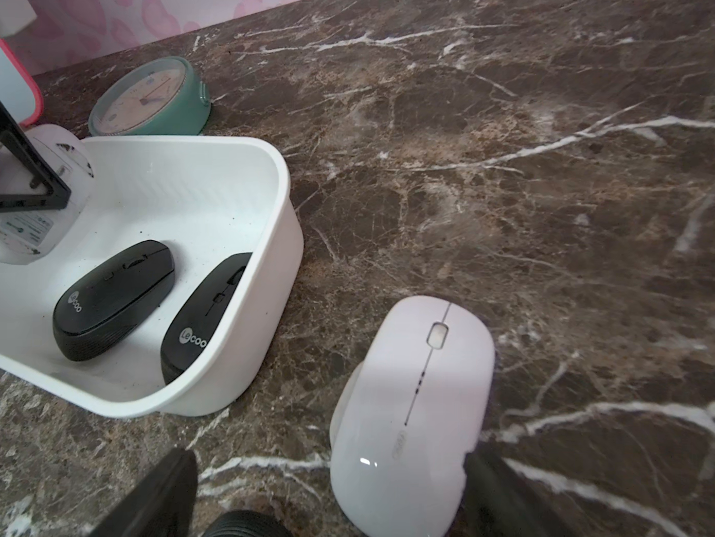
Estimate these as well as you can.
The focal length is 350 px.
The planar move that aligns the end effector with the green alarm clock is seventeen centimetres to the left and seven centimetres up.
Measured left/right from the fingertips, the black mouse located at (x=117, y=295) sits fifteen centimetres to the left.
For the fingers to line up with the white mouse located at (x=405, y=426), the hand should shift three centimetres to the right.
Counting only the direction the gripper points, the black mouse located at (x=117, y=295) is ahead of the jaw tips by fifteen centimetres.
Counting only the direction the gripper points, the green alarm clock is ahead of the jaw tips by thirty-two centimetres.
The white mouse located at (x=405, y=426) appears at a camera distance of fifteen centimetres.
